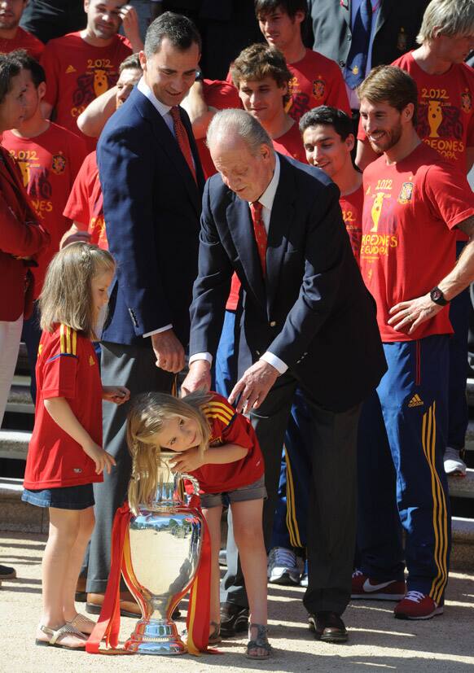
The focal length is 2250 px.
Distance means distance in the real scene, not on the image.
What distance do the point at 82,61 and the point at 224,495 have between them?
432cm

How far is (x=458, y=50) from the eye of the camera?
10.3 metres

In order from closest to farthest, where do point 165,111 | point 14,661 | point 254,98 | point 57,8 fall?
point 14,661, point 165,111, point 254,98, point 57,8

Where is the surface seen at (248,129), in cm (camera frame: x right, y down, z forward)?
(4, -65, 702)

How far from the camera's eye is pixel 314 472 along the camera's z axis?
25.7 ft

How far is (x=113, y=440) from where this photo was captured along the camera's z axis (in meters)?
8.27

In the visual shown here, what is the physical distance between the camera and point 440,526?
8583 millimetres

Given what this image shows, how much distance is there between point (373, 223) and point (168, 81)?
1146 millimetres

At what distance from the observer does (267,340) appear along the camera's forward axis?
768cm

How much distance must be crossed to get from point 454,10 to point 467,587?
256 centimetres

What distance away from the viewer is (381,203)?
28.5 feet

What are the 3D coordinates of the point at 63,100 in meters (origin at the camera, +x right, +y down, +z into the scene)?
(-0.89, -1.21, 11.52)

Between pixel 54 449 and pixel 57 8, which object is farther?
pixel 57 8

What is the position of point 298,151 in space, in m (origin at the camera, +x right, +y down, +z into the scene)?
(0.27, -0.81, 9.82)

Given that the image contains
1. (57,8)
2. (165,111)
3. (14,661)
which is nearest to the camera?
(14,661)

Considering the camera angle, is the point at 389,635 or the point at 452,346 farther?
the point at 452,346

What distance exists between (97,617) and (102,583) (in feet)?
0.42

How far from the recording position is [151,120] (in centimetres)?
809

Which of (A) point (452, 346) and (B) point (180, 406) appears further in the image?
(A) point (452, 346)

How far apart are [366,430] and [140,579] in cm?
209

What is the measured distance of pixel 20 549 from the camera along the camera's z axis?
1010cm

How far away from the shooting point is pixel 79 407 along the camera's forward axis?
7.35 meters

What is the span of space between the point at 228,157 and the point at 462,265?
1.59 metres
